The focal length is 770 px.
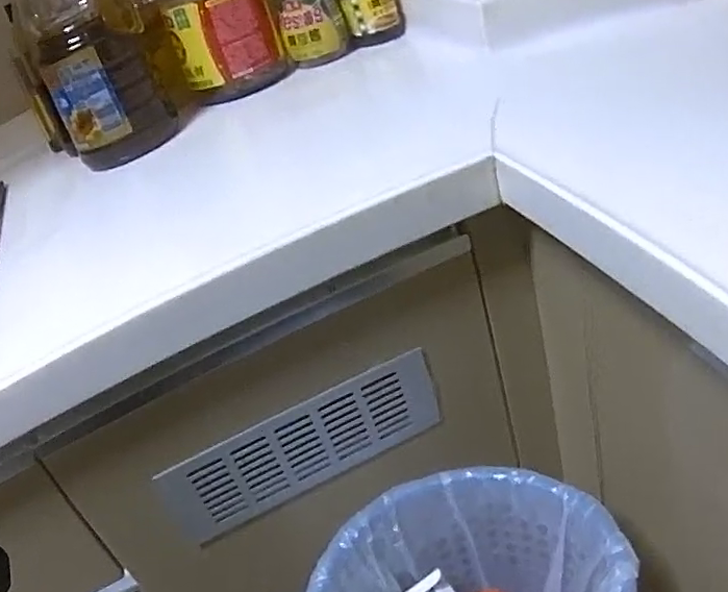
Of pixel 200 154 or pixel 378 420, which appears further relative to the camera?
pixel 200 154

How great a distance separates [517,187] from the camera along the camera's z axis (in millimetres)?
503

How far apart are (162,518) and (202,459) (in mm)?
62

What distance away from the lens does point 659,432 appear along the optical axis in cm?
49.4

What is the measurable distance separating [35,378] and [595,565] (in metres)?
0.414

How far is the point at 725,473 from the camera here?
1.388ft

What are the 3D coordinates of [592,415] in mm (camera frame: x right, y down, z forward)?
(182, 92, 595)

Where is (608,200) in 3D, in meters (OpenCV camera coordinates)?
(0.139, -0.058, 0.432)

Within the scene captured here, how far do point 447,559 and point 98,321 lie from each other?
0.348 metres

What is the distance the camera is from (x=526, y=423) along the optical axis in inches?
26.41

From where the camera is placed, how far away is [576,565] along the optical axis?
1.845 ft

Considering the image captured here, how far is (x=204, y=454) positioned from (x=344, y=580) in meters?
0.148

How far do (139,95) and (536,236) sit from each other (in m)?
0.418

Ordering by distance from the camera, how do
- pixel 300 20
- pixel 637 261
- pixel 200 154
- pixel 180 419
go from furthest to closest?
pixel 300 20 → pixel 200 154 → pixel 180 419 → pixel 637 261

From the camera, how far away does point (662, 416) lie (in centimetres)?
48.1

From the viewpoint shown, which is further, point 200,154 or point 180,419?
point 200,154

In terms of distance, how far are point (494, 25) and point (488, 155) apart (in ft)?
0.795

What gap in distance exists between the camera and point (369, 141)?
1.971 feet

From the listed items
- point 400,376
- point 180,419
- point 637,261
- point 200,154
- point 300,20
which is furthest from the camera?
point 300,20

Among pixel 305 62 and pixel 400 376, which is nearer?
pixel 400 376

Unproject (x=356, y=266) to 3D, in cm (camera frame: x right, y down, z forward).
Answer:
(-0.5, -2.1, 53.8)

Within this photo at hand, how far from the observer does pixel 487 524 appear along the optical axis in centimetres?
61.2

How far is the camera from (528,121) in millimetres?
557
